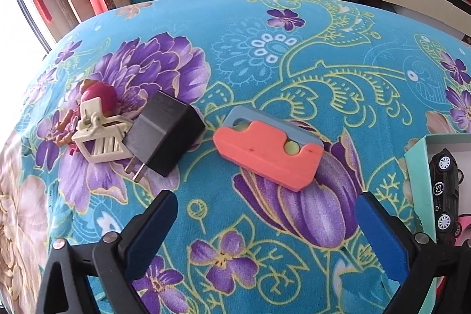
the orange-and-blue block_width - 4.0 cm
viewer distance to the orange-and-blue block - 13.2 cm
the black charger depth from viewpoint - 12.8 cm
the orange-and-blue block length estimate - 6.8 cm
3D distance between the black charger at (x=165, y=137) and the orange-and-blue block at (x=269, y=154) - 6.8 cm
